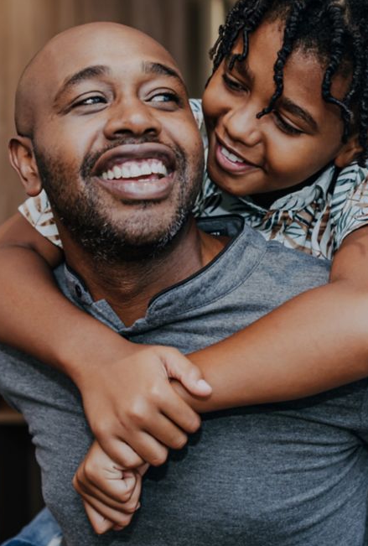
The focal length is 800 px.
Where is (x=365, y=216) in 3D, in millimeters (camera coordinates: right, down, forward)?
(242, -75, 1057)

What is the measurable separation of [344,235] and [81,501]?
504 millimetres

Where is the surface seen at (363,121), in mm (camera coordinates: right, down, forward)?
(264, -223, 1169)

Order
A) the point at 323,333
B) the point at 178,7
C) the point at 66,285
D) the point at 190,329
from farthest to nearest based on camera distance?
the point at 178,7, the point at 66,285, the point at 190,329, the point at 323,333

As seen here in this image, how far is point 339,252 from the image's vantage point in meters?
1.02

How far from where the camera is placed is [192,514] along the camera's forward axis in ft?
3.25

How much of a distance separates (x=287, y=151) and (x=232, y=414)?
41cm

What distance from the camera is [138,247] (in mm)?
1061

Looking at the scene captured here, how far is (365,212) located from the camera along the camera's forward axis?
1066mm

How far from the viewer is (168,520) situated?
1.00 m

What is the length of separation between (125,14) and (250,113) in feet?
6.77

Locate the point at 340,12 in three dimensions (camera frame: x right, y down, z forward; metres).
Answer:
(0.22, -0.37, 1.13)

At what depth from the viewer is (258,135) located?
1191 mm

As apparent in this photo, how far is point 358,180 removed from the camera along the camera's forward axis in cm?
119

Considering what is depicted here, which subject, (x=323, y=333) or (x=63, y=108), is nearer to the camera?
(x=323, y=333)

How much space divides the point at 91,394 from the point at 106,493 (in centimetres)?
11

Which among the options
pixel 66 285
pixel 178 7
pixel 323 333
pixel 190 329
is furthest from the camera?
pixel 178 7

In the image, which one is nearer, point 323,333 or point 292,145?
point 323,333

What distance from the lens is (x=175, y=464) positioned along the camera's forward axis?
1004mm

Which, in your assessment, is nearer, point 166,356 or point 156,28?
point 166,356

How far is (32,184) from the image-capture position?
1233mm

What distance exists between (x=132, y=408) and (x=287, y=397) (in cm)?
18

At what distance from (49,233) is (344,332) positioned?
0.60m
